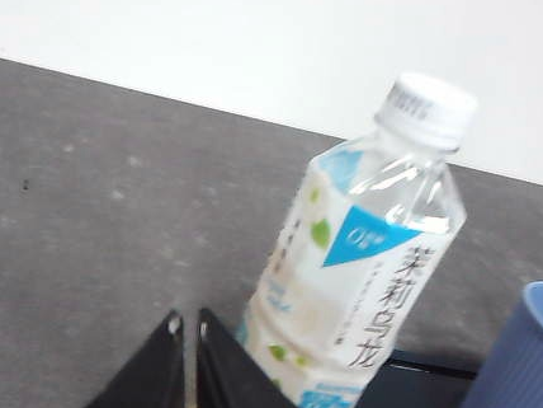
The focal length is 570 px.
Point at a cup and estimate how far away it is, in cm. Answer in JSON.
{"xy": [529, 392], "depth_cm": 29.9}
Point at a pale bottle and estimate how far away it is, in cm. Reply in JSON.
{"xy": [353, 276], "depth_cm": 21.5}
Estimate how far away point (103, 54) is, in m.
0.713
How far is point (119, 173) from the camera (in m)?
0.539
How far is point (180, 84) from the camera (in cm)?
74.3
